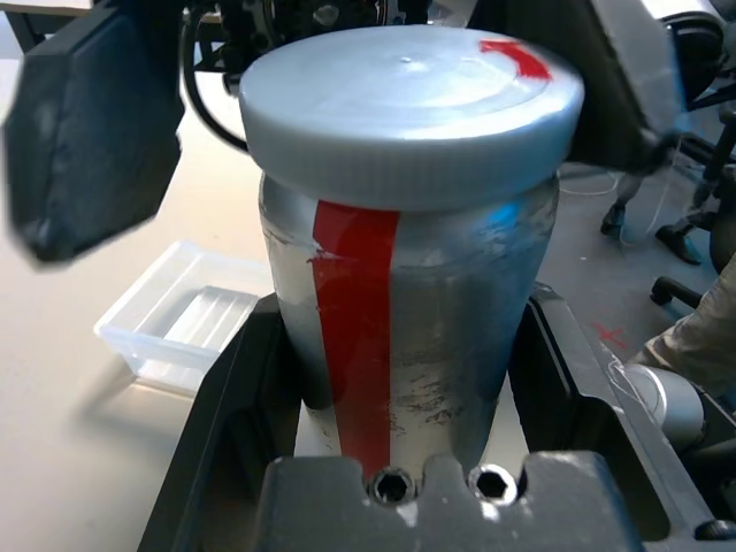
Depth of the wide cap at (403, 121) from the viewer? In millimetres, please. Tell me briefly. The depth of the wide cap at (403, 121) is 65 millimetres.
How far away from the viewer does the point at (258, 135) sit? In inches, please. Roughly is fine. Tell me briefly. Relative to the camera, the point at (258, 135) sits at a depth of 3 inches.
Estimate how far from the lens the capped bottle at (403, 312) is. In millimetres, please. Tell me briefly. From the viewpoint of this photo, the capped bottle at (403, 312) is 80 millimetres away.
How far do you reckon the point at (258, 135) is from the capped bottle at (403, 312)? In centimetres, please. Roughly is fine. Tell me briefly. Going straight from the point at (258, 135) to the capped bottle at (403, 312) covers 4 centimetres.
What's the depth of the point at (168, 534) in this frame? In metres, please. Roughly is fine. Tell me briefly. Along the camera's viewing axis, the point at (168, 534) is 0.07 metres out.
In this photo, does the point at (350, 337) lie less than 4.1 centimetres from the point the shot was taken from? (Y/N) N.
